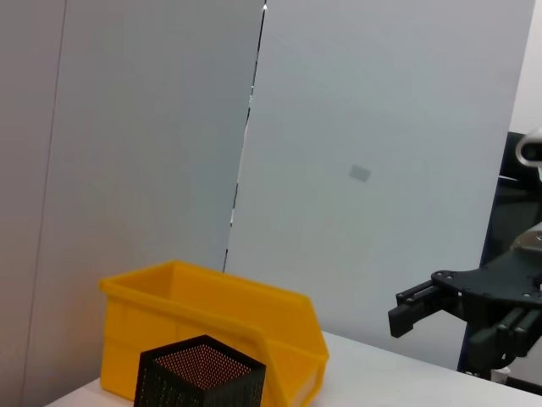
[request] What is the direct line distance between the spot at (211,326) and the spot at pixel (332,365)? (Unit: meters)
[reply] Best guess: 0.283 metres.
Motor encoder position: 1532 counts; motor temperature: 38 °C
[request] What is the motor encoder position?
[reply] The motor encoder position is 1532 counts.
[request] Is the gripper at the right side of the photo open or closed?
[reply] The gripper looks open, with a gap between its dark fingers.
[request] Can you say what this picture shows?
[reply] A yellow plastic bin and a black mesh container sit on a white surface in front of pale panels, with a dark robot gripper at the right.
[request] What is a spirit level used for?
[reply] A spirit level is used to check whether a surface is perfectly horizontal or vertical.
